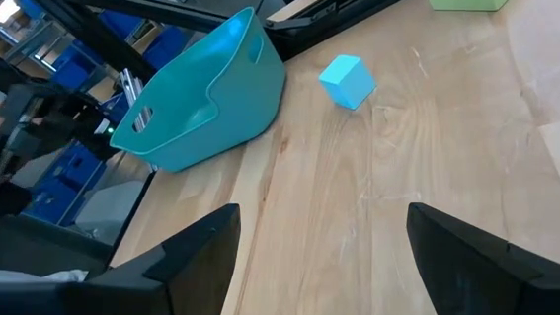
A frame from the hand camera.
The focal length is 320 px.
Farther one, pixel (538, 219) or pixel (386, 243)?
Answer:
Pixel (386, 243).
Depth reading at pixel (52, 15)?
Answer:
16.1 inches.
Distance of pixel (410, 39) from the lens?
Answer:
10.9 inches.
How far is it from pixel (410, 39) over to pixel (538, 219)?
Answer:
7.6 inches.
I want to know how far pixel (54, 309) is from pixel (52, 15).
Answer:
19.3 inches.
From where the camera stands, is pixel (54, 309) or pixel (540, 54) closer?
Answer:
Pixel (54, 309).
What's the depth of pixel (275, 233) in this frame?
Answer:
9.3 inches.
